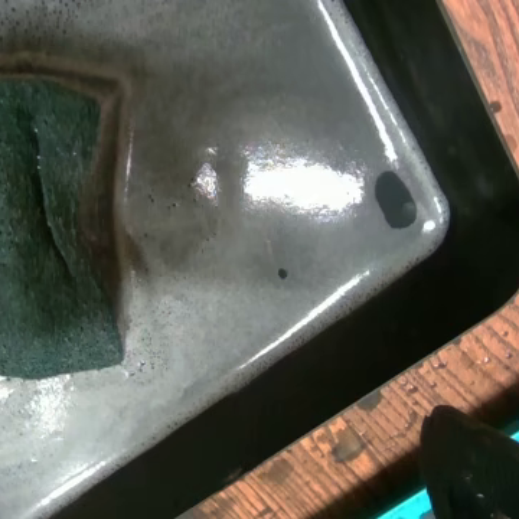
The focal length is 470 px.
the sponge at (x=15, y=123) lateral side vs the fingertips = left
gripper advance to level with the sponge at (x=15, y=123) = 5.4 centimetres
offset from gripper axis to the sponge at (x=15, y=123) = left: 4.6 centimetres, up: 5.1 centimetres
